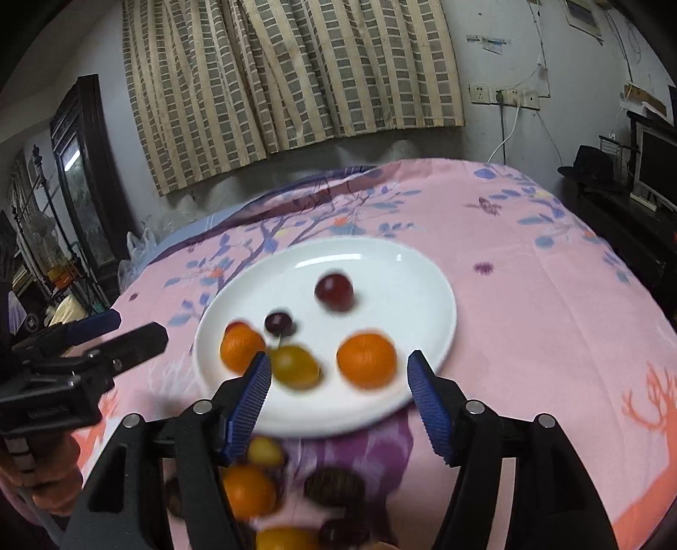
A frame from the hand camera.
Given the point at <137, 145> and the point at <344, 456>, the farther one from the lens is the point at <137, 145>.
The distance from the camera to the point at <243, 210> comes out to 53.3 centimetres.
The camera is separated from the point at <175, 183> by 109.0 centimetres.
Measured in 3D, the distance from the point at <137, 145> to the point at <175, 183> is 40.7 centimetres.
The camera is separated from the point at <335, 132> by 88.8 centimetres.
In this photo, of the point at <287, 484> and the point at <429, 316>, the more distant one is the point at <429, 316>.
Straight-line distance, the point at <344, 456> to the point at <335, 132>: 99.0 centimetres.
